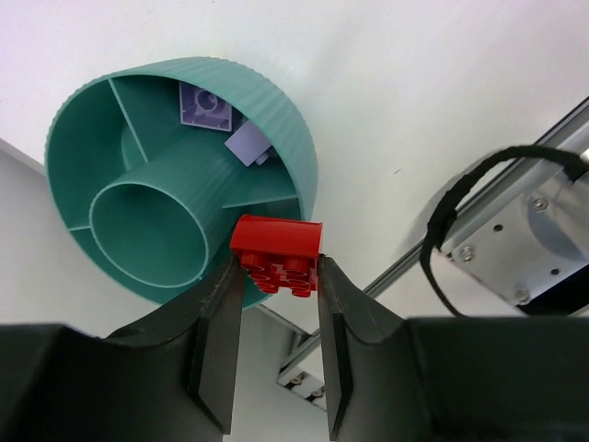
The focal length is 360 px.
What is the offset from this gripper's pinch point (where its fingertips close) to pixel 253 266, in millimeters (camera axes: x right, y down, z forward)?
(-10, -1, -12)

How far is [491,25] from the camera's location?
0.20 meters

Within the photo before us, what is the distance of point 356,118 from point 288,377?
290mm

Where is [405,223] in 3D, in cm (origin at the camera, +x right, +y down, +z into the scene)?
(8.3, 0.2, 27.8)

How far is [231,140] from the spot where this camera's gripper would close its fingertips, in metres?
0.09

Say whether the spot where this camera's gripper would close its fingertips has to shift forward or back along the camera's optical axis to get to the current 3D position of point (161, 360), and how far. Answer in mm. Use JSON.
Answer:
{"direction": "back", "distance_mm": 91}

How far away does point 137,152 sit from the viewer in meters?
0.26

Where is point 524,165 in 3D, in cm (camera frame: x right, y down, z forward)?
(15.0, -3.7, 23.8)

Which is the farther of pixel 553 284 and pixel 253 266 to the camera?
pixel 553 284

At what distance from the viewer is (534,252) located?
9.92 inches

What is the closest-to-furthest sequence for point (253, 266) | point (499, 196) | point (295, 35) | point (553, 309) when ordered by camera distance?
point (253, 266), point (295, 35), point (499, 196), point (553, 309)

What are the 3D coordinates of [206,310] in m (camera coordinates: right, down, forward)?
(-0.023, 0.022, 0.090)

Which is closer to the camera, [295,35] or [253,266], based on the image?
[253,266]

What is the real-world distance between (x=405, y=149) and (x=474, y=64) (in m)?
0.06

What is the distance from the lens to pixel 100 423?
0.05 meters

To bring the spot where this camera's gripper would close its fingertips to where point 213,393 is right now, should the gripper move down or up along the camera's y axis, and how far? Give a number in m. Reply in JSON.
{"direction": "down", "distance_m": 0.025}

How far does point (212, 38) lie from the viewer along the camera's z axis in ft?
0.77

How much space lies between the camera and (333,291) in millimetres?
104

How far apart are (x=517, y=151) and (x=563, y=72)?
49mm

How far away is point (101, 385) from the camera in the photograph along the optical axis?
4.7cm

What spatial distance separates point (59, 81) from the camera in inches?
10.53

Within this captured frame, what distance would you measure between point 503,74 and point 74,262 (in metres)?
0.40

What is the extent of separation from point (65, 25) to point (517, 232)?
342mm

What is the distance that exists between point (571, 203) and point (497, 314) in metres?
0.12

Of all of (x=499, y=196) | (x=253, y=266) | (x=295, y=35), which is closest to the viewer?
(x=253, y=266)

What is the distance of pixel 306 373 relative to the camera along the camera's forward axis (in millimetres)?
386
